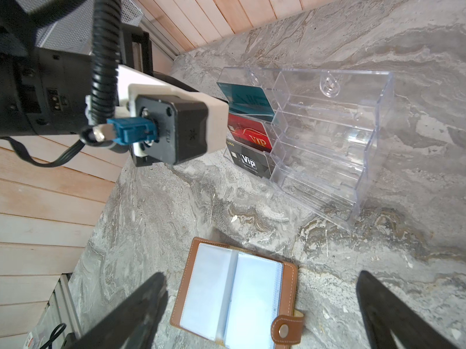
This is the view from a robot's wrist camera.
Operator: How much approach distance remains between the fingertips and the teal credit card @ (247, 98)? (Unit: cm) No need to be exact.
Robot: 19 cm.
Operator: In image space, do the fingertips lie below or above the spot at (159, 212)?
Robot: Below.
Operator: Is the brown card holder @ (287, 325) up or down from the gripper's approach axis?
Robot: Down.
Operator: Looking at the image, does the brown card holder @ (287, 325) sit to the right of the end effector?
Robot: Yes.
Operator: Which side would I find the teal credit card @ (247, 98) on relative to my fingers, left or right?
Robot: Left.
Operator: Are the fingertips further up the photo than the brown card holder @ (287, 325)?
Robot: Yes.
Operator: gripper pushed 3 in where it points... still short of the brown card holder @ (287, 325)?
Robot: No.
